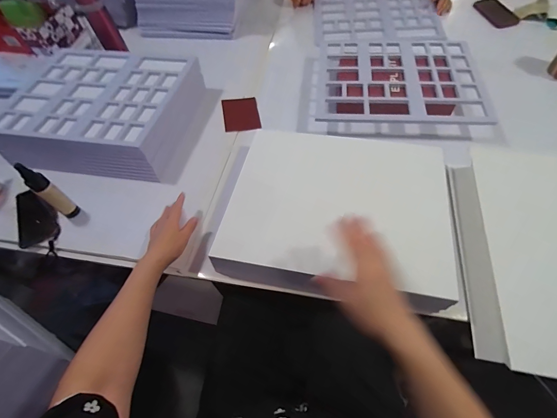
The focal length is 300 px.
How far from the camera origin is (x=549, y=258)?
1.895ft

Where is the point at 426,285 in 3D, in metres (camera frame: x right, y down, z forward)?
(0.251, 0.129, 0.496)

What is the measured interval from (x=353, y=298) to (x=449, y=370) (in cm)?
12.6

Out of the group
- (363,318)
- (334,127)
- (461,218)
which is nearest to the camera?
(363,318)

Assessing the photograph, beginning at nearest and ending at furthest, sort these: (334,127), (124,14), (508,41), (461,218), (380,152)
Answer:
(461,218)
(380,152)
(334,127)
(508,41)
(124,14)

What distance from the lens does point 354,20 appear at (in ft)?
3.576

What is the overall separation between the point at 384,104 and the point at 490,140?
0.932 ft

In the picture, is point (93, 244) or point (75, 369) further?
point (93, 244)

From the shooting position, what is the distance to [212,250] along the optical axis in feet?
1.794

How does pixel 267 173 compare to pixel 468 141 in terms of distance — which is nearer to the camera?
pixel 267 173

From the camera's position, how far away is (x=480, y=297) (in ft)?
1.682

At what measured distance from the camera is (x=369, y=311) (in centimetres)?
36.5

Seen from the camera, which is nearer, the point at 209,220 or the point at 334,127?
the point at 209,220

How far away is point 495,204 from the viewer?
679 millimetres

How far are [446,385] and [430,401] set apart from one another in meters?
0.027

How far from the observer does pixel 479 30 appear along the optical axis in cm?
99.5

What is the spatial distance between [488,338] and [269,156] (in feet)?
1.775

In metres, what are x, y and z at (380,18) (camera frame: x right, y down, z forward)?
(0.376, -0.699, 1.086)

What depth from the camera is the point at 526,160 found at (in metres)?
0.667

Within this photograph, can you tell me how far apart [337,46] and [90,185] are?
31.12 inches

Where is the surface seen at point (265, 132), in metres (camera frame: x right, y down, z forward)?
(-0.032, -0.186, 0.730)

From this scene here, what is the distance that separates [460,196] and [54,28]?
1.311 metres

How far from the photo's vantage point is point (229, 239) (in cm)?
55.6
